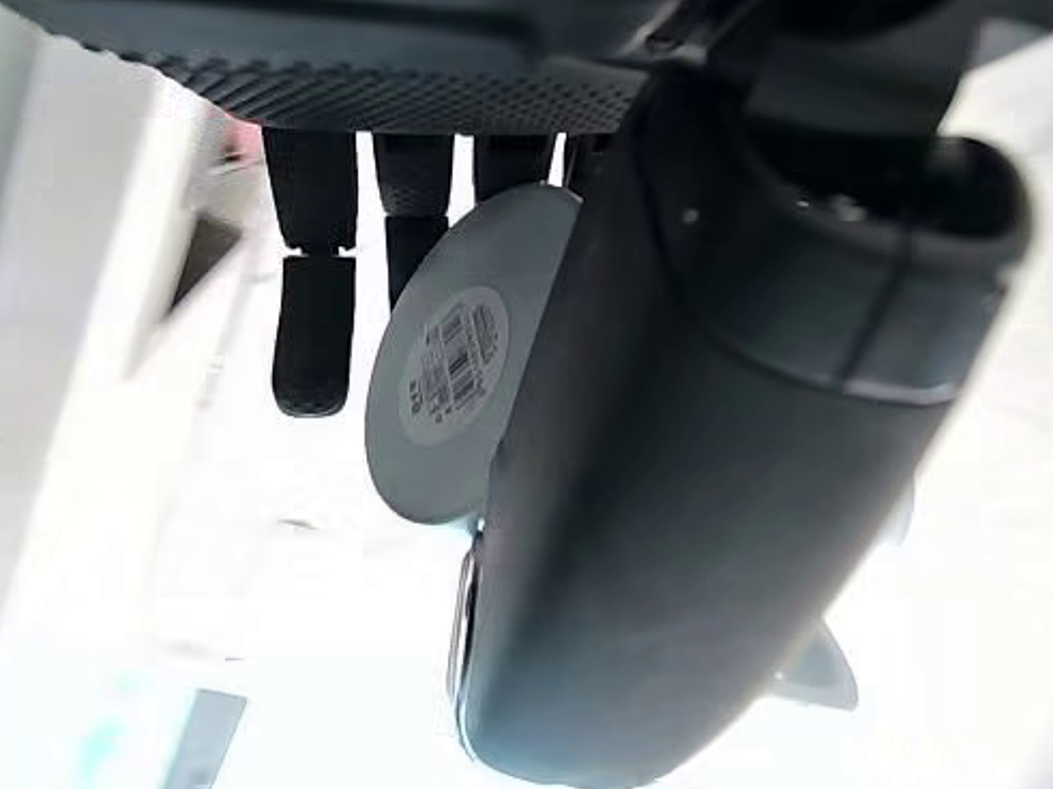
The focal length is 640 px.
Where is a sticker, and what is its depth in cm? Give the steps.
Location: (457, 359)
Opposite edges: (416, 443), (492, 292)
Span in the image = sqrt((492 - 416)**2 + (443 - 292)**2) = 169 px
Physical span ~ 3.3 cm
Depth = focal length * physical span / span in the image = 640 * 3.3 / 169 = 12.5 cm
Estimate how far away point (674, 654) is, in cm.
6.5
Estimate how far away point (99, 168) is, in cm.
23.9
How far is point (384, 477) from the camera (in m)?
0.128
